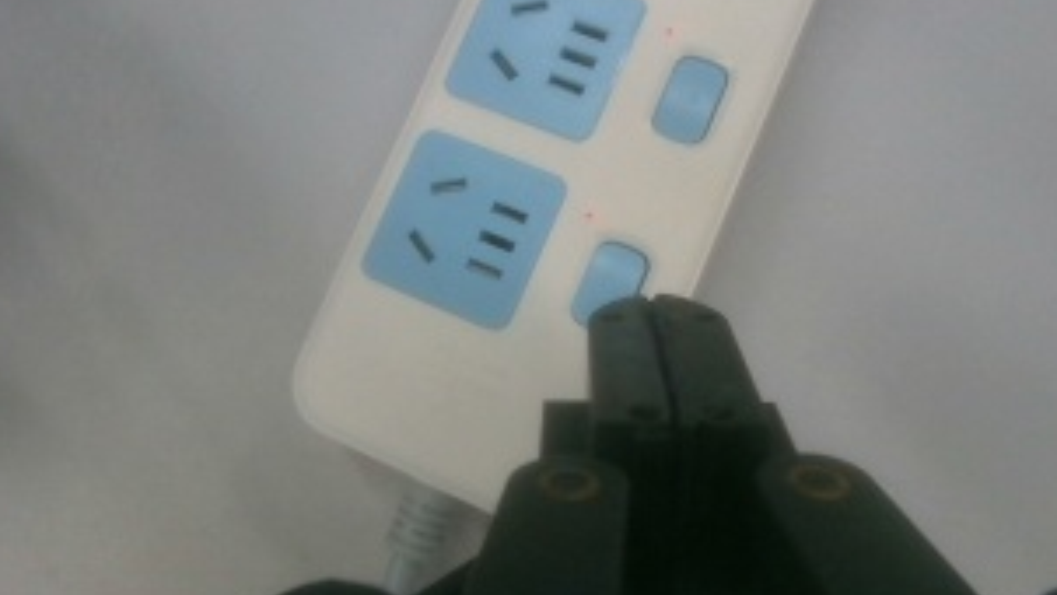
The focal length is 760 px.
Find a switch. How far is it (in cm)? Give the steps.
Location: (701, 78)
Edge pixels: (671, 138), (709, 63)
Size in the image = √((709 - 671)² + (138 - 63)²) = 84 px
Real size ≈ 1.8 cm
Distance = focal length × real size / size in the image = 760 × 1.8 / 84 = 16.3 cm
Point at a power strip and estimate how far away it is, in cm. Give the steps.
Location: (544, 211)
Edge pixels: (425, 87), (718, 222)
Size in the image = √((718 - 425)² + (222 - 87)²) = 323 px
Real size ≈ 6.7 cm
Distance = focal length × real size / size in the image = 760 × 6.7 / 323 = 15.8 cm
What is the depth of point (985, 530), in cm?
16.8
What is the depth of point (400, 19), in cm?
19.5
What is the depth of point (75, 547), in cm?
18.8
